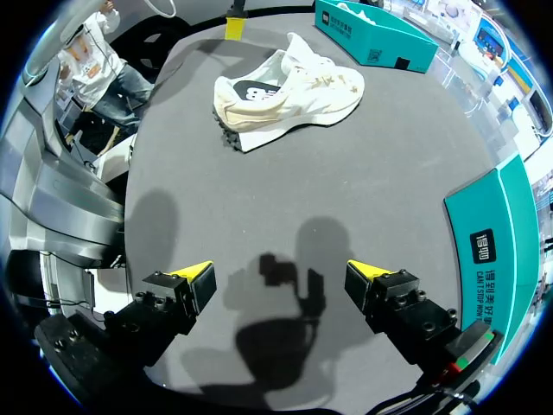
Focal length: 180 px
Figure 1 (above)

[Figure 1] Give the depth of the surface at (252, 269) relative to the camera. 9.3 inches
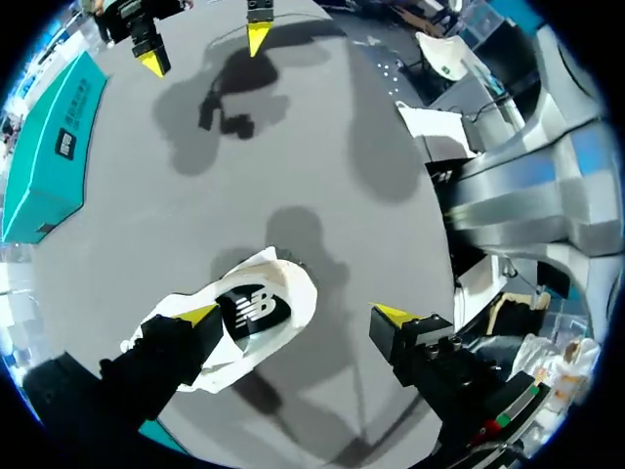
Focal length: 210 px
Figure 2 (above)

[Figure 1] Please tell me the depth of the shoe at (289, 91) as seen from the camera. 8.7 inches
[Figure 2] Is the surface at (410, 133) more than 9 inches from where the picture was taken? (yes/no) yes
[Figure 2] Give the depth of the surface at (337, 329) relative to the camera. 10.3 inches
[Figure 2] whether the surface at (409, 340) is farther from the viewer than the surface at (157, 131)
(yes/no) no
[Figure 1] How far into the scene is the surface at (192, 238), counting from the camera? 10.0 inches
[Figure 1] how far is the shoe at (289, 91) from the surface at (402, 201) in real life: 9.5 inches
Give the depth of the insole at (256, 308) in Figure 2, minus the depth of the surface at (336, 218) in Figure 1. -1.6 inches
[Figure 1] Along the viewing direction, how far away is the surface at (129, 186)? 11.6 inches
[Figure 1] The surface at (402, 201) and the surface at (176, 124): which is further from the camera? the surface at (176, 124)
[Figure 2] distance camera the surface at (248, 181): 10.1 inches
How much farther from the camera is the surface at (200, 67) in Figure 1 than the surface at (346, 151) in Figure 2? 5.0 inches
